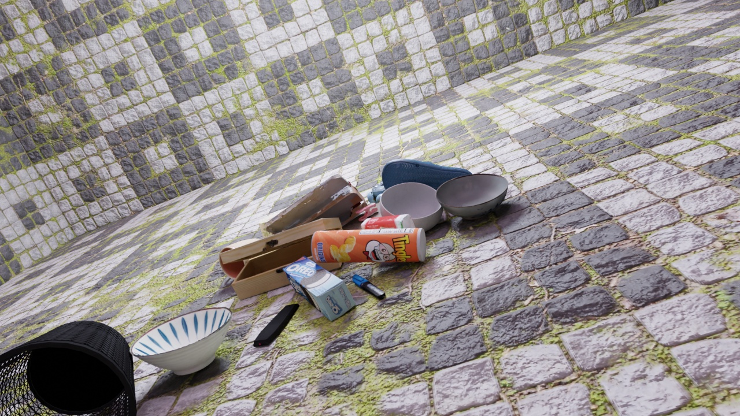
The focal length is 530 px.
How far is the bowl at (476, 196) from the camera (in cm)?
108.2
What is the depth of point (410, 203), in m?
1.104
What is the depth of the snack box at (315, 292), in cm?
99.8
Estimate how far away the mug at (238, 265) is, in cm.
132.4
